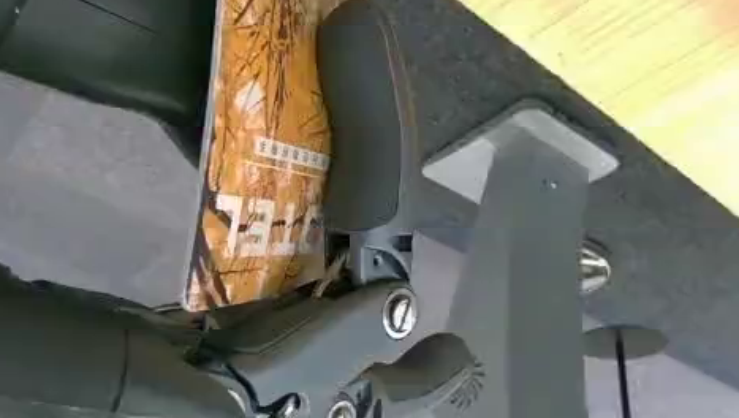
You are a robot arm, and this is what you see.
### Estimate the camera's range to the point at 570,393. Roughly is fine. Tell me briefly.
About 122 cm.

### Work out how far the point at 610,197 is from the camera's viewpoint. Roughly is fine. Tell me briefly.
Looks like 162 cm.

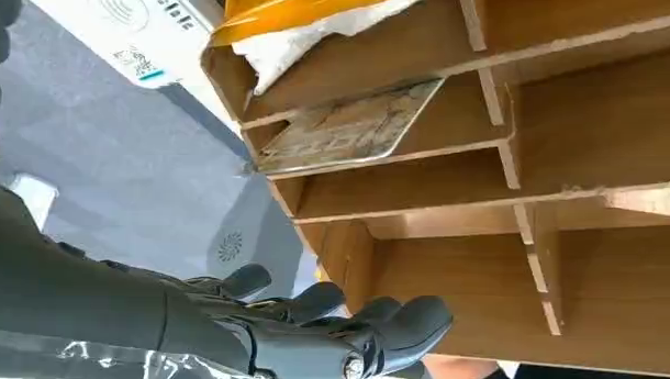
### Estimate the camera's range to the card at 354,126. Roughly is fine. Tell me briefly.
About 14 cm.

### Work out how far the point at 538,278 is from the camera's viewpoint. Roughly is fine. Tell me briefly.
Looks like 19 cm.

